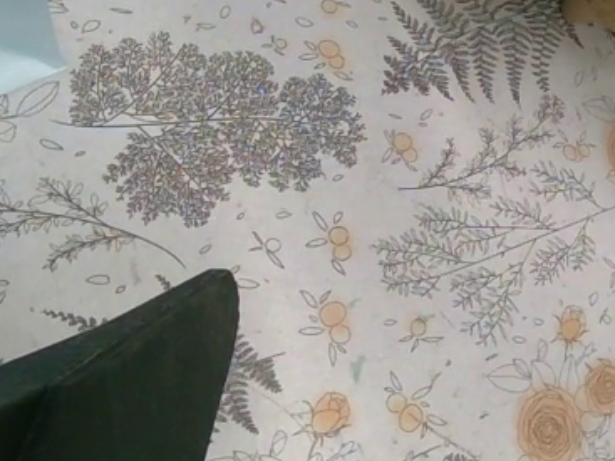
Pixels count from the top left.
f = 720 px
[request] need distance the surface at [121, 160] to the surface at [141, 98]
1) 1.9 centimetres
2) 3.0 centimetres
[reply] 2) 3.0 centimetres
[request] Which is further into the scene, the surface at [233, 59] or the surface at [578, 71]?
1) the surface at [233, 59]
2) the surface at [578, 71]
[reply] 2) the surface at [578, 71]
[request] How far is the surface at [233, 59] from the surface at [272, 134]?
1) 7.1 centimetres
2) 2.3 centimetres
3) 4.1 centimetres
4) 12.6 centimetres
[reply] 3) 4.1 centimetres
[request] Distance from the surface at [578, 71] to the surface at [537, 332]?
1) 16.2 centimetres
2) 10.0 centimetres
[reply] 1) 16.2 centimetres
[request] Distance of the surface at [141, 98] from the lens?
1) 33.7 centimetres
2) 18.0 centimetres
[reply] 1) 33.7 centimetres
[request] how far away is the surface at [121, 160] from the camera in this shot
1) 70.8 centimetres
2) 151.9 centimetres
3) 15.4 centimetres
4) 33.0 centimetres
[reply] 4) 33.0 centimetres
